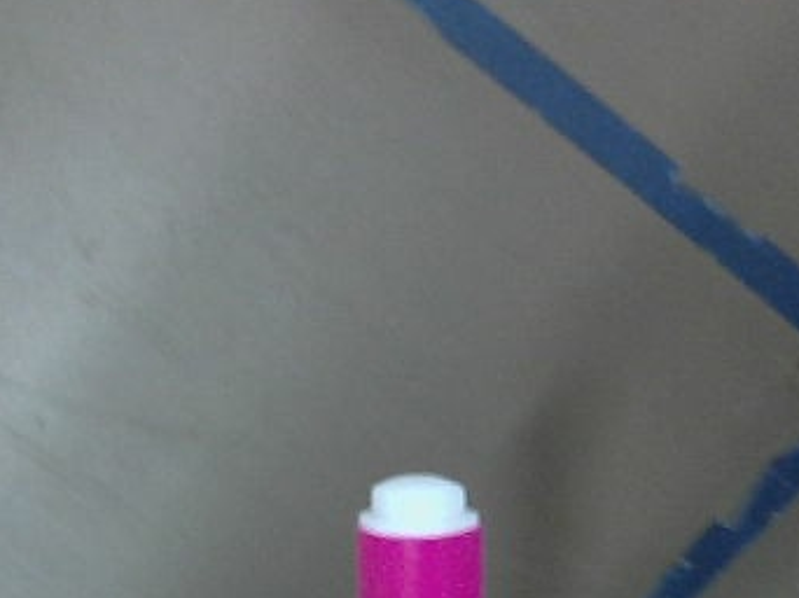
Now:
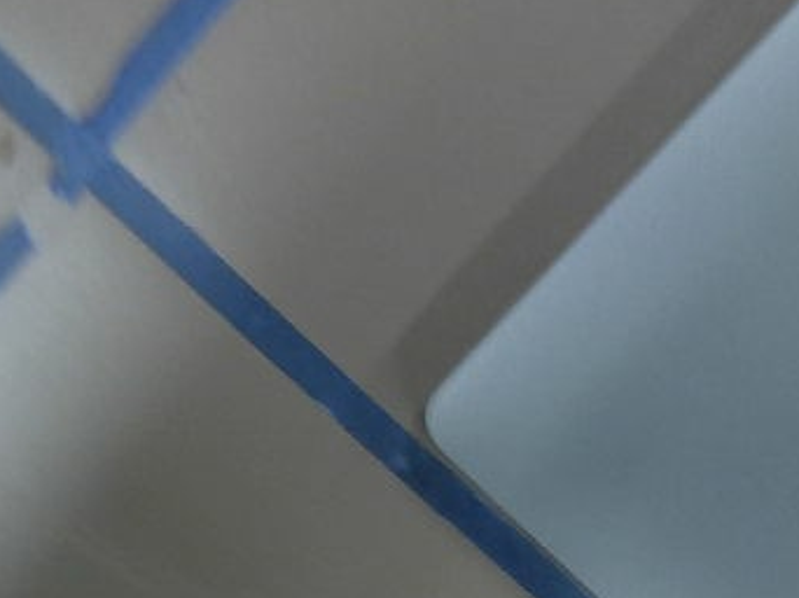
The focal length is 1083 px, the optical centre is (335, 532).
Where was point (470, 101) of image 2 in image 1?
out of view
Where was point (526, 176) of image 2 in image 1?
out of view
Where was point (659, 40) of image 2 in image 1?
out of view
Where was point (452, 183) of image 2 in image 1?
out of view
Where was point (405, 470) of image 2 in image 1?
out of view
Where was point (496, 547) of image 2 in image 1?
out of view
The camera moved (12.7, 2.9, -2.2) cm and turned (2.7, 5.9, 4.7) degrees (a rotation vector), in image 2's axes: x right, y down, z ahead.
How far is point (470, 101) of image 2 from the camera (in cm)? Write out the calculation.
Match in image 1: out of view, so can't triangulate
Depth by eye ~ 25.6 cm
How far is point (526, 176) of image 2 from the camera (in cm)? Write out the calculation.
Match in image 1: out of view, so can't triangulate
Depth by eye ~ 26.0 cm
